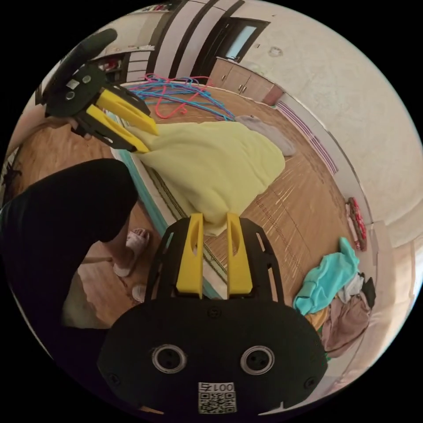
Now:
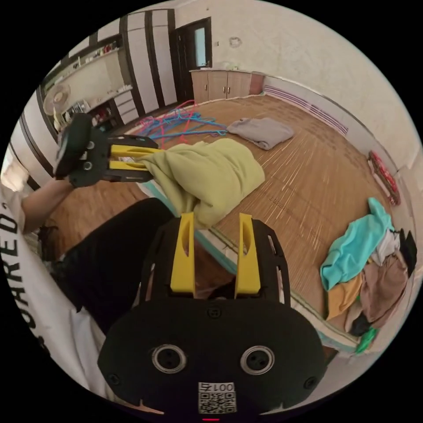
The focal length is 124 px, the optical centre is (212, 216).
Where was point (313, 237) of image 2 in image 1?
[294, 264]
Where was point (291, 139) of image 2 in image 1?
[290, 158]
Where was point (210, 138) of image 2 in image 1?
[215, 120]
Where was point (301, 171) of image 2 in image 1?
[294, 191]
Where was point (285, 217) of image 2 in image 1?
[274, 235]
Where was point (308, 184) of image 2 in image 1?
[298, 207]
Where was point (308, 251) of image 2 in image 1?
[288, 278]
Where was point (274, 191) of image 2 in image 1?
[268, 202]
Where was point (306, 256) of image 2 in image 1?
[285, 283]
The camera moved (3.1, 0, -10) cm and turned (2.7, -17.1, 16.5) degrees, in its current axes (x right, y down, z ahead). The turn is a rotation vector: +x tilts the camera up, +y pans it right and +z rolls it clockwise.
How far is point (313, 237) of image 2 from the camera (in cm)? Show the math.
In image 1: (294, 264)
Lens distortion: too large to triangulate
Depth: about 30.5 cm
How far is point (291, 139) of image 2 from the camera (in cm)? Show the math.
In image 1: (290, 158)
Lens distortion: too large to triangulate
Depth: about 57.0 cm
